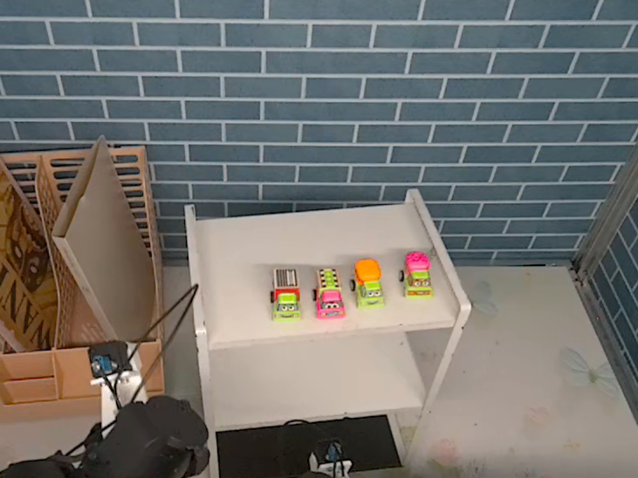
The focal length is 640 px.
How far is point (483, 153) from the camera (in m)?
1.08
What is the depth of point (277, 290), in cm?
68.1
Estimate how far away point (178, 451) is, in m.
0.49
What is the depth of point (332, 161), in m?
1.09
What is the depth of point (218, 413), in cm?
81.4
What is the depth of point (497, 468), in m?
0.96
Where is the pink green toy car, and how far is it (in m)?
(415, 273), 0.707 m
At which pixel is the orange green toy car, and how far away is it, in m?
(366, 283), 0.697 m
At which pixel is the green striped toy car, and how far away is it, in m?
(331, 304), 0.684 m
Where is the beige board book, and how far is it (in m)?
(99, 231), 0.978 m
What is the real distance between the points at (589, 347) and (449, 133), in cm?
45.2
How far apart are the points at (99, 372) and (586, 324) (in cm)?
94.4
